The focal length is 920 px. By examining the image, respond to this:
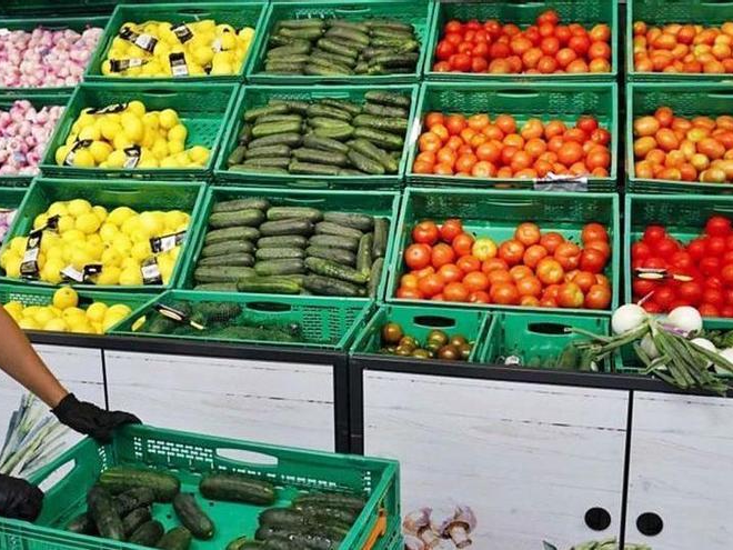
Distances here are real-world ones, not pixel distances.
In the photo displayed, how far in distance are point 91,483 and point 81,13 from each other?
426 centimetres

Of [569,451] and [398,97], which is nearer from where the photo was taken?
[569,451]

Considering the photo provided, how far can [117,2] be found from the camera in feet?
18.8

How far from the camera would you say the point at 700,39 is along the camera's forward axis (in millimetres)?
4843

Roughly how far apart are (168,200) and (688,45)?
2.85 m

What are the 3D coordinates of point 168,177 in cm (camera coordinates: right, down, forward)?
(-104, -51, 476)

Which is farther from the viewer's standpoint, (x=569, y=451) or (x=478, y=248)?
(x=478, y=248)

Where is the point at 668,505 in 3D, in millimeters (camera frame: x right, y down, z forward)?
(1073, 819, 3300)

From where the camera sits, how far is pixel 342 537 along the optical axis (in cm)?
210

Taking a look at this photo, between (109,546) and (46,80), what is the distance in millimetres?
4187

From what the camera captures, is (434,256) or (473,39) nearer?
(434,256)

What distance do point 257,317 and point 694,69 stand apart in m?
2.51

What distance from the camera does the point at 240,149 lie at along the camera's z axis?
4.77 meters

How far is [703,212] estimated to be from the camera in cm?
423

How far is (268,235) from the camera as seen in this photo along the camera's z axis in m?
4.47

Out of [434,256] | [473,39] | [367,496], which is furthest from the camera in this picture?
[473,39]

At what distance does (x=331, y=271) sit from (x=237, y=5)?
2.18 meters

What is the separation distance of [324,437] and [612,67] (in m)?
2.50

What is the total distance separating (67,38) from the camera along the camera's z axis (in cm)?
568

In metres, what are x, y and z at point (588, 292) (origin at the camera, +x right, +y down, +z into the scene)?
(0.94, 0.08, 3.91)

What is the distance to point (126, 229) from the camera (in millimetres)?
4629

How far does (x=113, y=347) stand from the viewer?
3659mm

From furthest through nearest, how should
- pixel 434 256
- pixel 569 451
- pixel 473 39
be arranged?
pixel 473 39
pixel 434 256
pixel 569 451
